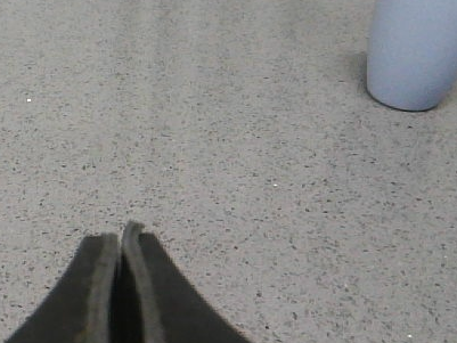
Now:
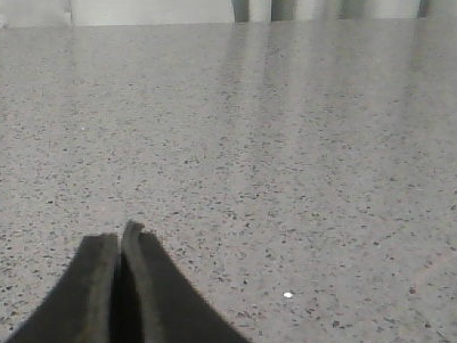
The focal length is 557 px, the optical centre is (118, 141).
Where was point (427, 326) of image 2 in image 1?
[265, 324]
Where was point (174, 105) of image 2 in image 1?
[71, 91]
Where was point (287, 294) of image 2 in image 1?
hidden
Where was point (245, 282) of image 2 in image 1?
hidden
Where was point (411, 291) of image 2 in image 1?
[257, 290]
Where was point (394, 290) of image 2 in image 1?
[244, 290]
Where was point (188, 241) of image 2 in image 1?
hidden
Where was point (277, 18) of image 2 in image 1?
out of view
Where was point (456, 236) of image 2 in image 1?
[296, 230]
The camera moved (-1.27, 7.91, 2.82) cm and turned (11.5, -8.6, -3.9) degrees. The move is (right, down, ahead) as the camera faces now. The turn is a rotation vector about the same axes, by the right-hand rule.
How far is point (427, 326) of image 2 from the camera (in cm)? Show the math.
Same point in image 1: (265, 324)
Lens distortion: small
With the camera's turn undone = (265, 324) rotated by (-11.5, 8.6, 3.9) degrees = (360, 488)
Shift in y = 488 - 326 = 162 px
Pixels from centre = 488 - 141 = 347 px
Depth = (focal length * move down - pixels from centre * move ahead) / shift = (557 * 7.91 - 347 * 2.82) / 162 = (4405.87 - 978.54) / 162 = 3427.33 / 162 = 21.2 cm
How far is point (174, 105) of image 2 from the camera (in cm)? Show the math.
Same point in image 1: (71, 91)
Lens distortion: small
With the camera's turn undone = (71, 91) rotated by (-11.5, 8.6, 3.9) degrees = (155, 203)
Shift in y = 203 - 105 = 98 px
Pixels from centre = 203 - 141 = 62 px
Depth = (focal length * move down - pixels from centre * move ahead) / shift = (557 * 7.91 - 62 * 2.82) / 98 = (4405.87 - 174.84) / 98 = 4231.03 / 98 = 43.2 cm
